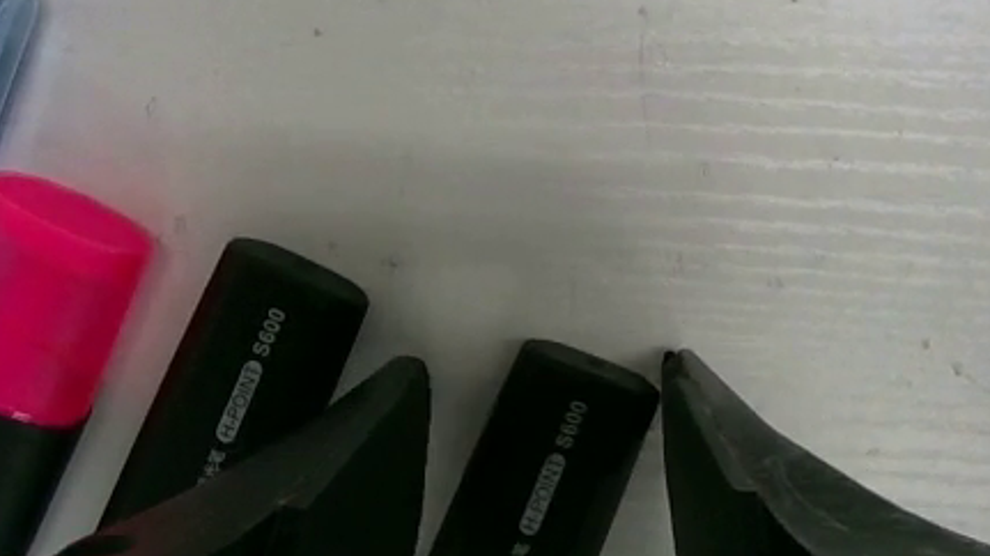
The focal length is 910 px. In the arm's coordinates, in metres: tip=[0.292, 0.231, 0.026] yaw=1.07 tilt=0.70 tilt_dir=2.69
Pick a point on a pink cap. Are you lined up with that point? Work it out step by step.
Pink cap: pixel (33, 306)
Spot straight below the gripper: (544, 374)
Offset right in the image ≈ -0.076 m
Offset up in the image ≈ 0.016 m
Image right, in the arm's axes = (cos(yaw), sin(yaw)) = (cos(1.07), sin(1.07)) = (0.480, 0.877)
Image up, in the arm's axes = (-sin(yaw), cos(yaw)) = (-0.877, 0.480)
Move = offset right × image right + offset up × image up = -0.076 × (0.480, 0.877) + 0.016 × (-0.877, 0.480) = (-0.051, -0.059) m
New position = tip + move = (0.292, 0.231) + (-0.051, -0.059) = (0.241, 0.172) m
Length of the move = √((-0.051)² + (-0.059)²) = 0.078 m
Lined up (within 0.02 m)? 0.078 ≥ 0.02, so no
